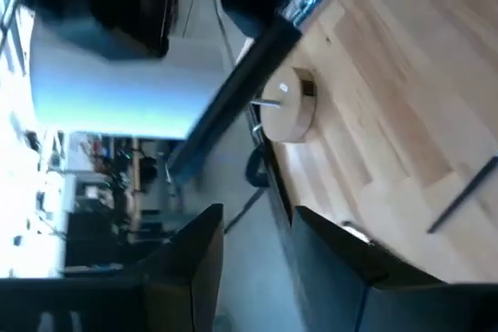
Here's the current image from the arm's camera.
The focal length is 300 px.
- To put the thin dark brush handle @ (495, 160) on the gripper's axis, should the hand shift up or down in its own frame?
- Down
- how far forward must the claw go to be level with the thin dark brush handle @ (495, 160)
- 15.7 centimetres
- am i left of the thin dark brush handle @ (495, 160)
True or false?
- True
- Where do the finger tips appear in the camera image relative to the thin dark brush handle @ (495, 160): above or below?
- Below
